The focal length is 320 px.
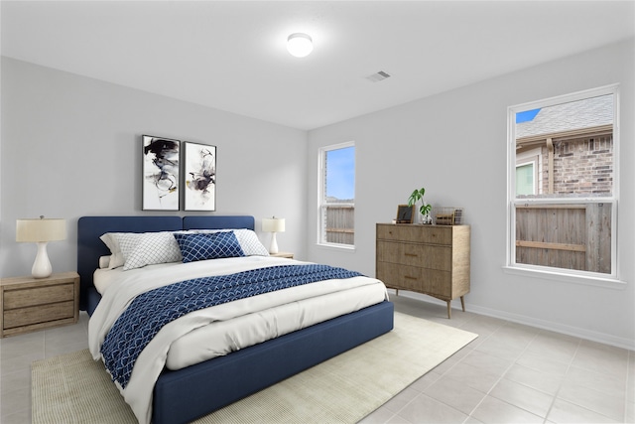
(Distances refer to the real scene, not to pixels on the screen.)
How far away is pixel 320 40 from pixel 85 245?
3219 mm

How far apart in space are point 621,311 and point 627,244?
0.57 meters

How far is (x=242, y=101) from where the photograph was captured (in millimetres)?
4367

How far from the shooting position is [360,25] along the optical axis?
256cm

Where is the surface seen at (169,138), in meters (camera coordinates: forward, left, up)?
(4.15, 1.90, 0.94)

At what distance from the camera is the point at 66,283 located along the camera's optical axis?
3123 millimetres

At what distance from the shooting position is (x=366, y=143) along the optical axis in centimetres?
492

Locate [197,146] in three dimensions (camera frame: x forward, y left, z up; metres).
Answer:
(4.35, 1.61, 0.88)

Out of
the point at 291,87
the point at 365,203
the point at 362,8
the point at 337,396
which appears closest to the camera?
the point at 337,396

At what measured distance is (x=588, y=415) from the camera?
1837mm

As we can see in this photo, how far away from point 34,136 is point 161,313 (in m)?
2.74

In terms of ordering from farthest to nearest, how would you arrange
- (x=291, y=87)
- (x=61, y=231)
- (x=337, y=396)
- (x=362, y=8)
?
(x=291, y=87) > (x=61, y=231) > (x=362, y=8) > (x=337, y=396)

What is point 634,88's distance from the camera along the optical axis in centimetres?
275

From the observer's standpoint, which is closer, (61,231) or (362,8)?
(362,8)

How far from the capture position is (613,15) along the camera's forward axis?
2.44 meters

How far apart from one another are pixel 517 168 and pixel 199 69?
11.5 feet

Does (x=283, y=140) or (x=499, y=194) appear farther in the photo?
(x=283, y=140)

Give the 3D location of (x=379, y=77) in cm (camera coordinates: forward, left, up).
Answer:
(357, -68, 148)

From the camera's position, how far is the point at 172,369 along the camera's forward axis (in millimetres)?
1703

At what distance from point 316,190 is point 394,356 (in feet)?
11.9

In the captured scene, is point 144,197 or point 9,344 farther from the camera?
point 144,197

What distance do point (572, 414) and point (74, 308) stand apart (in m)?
4.07

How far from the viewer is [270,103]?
445 cm
